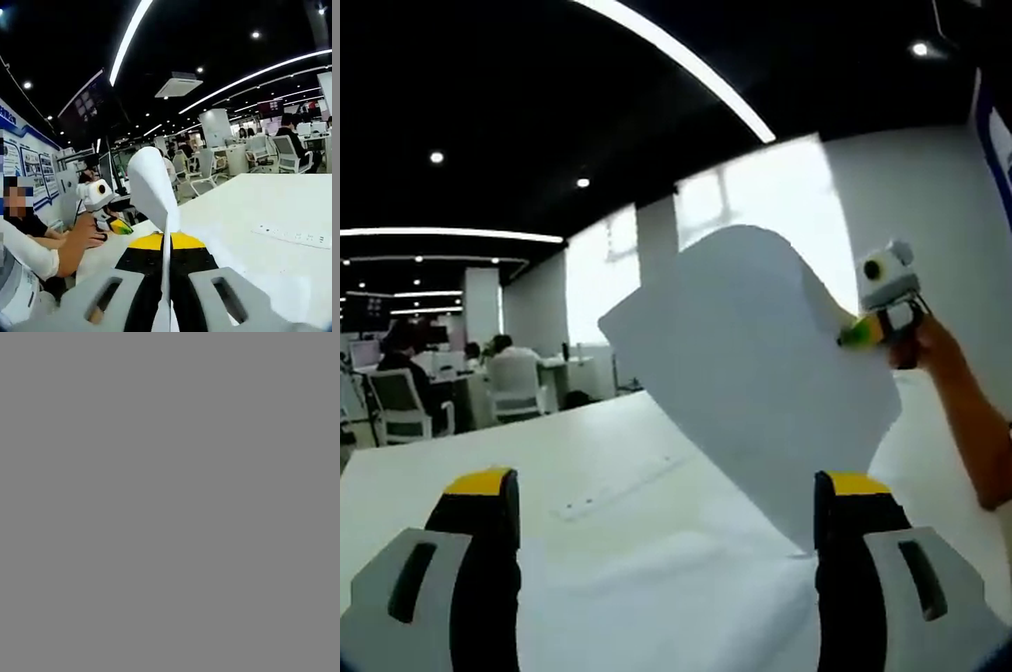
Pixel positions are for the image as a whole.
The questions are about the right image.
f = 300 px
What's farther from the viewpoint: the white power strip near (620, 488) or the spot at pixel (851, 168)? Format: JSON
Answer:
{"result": "spot at pixel (851, 168)"}
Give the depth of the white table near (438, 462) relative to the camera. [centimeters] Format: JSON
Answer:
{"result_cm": 48.1}
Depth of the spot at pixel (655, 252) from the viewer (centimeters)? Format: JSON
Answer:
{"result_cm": 336.1}
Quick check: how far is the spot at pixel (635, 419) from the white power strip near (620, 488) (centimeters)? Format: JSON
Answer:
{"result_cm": 41.6}
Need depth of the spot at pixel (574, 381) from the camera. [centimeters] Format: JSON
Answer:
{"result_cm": 326.0}
